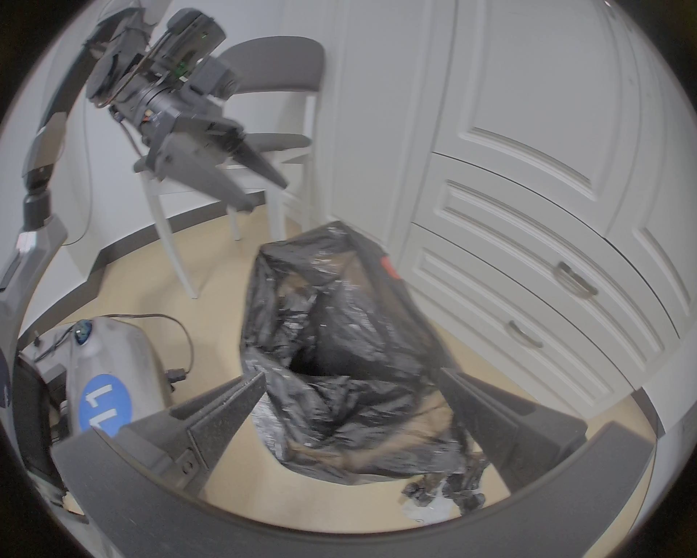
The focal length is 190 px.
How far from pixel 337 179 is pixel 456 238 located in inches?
16.97

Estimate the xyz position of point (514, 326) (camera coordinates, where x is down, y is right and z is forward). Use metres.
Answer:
(0.115, 0.407, 0.359)

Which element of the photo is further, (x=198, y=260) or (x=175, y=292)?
(x=198, y=260)

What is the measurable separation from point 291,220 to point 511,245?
3.121 ft

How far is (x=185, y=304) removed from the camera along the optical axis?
1.614 feet

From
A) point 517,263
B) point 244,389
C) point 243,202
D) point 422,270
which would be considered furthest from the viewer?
point 422,270

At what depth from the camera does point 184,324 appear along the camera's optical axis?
44.0 centimetres

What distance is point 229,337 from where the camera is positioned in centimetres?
44.3

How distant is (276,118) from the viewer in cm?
68.7

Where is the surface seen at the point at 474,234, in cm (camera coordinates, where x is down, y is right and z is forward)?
(-10.0, 28.2, 36.7)

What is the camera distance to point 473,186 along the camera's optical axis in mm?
325

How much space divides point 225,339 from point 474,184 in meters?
0.702

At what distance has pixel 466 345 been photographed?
0.497 meters

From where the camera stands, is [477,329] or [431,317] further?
[431,317]

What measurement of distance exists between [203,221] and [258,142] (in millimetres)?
942

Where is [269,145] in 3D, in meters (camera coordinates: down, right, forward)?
(-0.222, -0.131, 0.256)

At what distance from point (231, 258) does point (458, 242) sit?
791 millimetres

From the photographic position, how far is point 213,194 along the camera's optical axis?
0.096 meters

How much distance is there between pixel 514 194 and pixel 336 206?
0.549m

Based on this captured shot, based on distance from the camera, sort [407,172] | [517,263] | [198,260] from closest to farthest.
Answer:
[517,263]
[407,172]
[198,260]

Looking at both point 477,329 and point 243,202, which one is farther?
point 477,329

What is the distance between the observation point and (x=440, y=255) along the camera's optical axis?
455 millimetres

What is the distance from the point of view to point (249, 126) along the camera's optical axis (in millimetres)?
723
